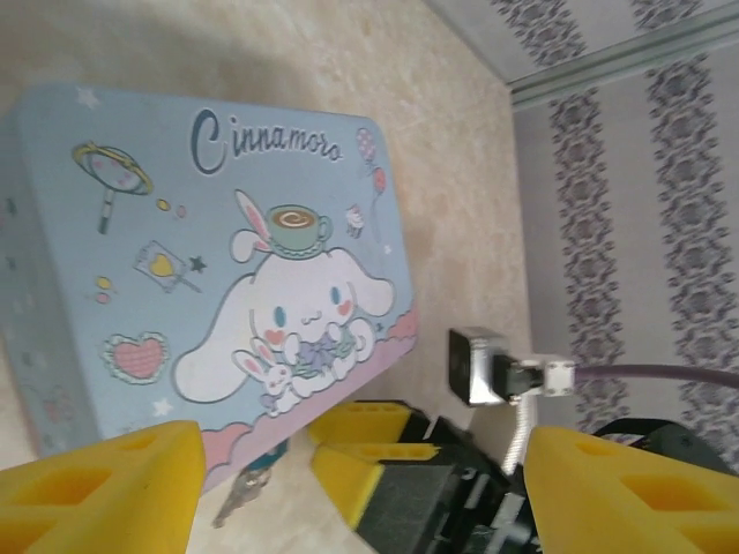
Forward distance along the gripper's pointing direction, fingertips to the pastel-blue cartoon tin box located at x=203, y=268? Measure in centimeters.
6.9
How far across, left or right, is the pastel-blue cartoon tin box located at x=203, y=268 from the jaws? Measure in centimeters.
5.4 to the left
